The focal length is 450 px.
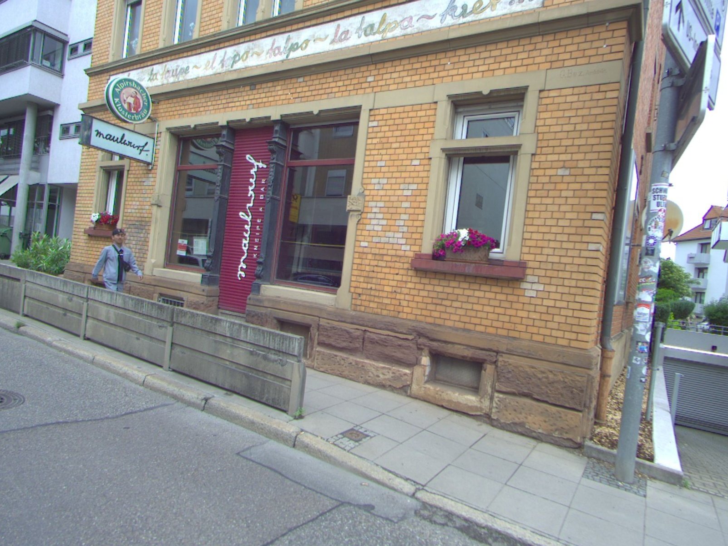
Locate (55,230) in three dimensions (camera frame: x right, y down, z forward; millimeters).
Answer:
(-14606, -1945, 21875)

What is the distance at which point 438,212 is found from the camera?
570cm

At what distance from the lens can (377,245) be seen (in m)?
6.16

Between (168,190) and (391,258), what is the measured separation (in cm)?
541

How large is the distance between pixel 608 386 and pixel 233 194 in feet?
21.4

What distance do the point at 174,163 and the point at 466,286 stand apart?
6648mm

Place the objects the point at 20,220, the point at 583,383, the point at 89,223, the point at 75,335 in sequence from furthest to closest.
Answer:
the point at 20,220 → the point at 89,223 → the point at 75,335 → the point at 583,383

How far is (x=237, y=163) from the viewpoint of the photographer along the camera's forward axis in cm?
816

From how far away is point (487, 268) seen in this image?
5162 millimetres

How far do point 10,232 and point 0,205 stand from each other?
407 cm

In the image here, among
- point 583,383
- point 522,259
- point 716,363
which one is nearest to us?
point 583,383

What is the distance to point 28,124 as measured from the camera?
2121 cm

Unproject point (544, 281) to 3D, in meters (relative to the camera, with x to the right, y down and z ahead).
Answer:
(2.01, 0.10, 4.93)

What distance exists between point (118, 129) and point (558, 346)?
27.5 ft

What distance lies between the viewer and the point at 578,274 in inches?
186

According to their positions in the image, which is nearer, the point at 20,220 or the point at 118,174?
the point at 118,174

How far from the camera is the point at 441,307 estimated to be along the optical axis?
220 inches

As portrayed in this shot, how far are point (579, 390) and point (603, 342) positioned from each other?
971 mm

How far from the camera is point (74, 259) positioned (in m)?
10.7

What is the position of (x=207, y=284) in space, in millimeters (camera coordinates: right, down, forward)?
(-2772, 196, 8060)

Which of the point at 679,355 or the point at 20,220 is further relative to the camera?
the point at 20,220

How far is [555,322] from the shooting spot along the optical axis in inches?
190

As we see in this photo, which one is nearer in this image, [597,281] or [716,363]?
[597,281]
